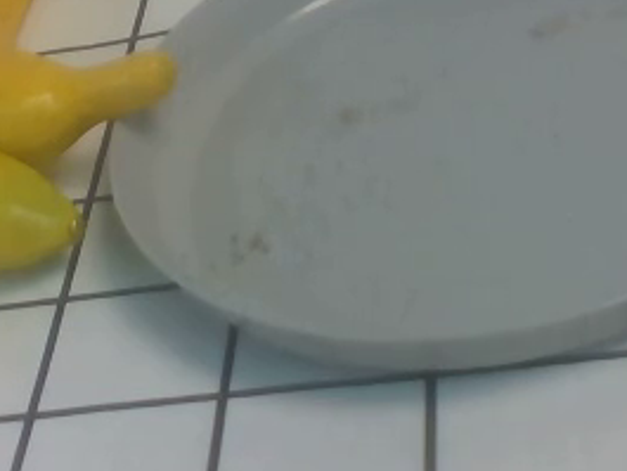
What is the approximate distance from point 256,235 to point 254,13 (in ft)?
0.296

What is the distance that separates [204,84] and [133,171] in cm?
4.7

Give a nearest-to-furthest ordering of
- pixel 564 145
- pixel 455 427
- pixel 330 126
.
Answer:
pixel 455 427 → pixel 564 145 → pixel 330 126

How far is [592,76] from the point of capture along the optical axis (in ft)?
1.251

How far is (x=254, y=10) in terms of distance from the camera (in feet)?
1.420

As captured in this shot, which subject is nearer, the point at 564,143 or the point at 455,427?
the point at 455,427

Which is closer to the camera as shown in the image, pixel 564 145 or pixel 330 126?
pixel 564 145

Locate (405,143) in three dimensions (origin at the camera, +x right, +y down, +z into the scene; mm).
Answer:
(24, -25, 383)

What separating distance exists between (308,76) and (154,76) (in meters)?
0.055

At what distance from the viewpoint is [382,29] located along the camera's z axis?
424 millimetres

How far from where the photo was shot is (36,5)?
1.631 ft

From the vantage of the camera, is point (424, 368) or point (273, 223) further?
point (273, 223)

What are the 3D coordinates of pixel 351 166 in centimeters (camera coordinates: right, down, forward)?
(1.0, -1.8, 38.2)

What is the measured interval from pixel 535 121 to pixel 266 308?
88 mm

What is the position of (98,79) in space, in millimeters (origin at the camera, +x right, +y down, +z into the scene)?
(-58, -42, 385)

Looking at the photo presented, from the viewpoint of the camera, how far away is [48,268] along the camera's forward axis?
0.387 metres

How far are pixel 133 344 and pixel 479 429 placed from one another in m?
0.095

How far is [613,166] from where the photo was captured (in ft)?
1.162

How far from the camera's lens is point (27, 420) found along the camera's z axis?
34.5 centimetres

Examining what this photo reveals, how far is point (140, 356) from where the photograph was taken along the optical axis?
352mm

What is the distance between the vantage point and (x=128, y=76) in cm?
38.1

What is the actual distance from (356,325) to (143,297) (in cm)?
6.3

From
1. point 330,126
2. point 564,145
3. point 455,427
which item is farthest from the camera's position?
point 330,126
